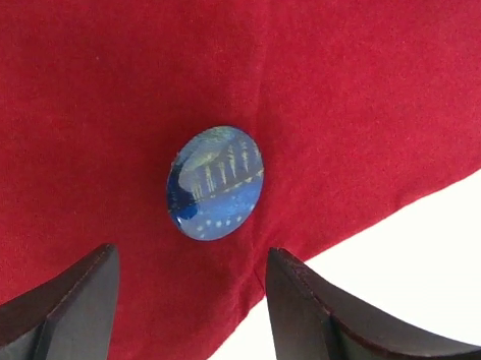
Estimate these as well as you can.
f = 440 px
the cloth at (0, 83) L-R distance from jaws: left by 6 centimetres
lateral correction for the small blue oval disc at (216, 170): right by 1 centimetre
TCP to the small blue oval disc at (216, 170) along tool axis: 3 centimetres
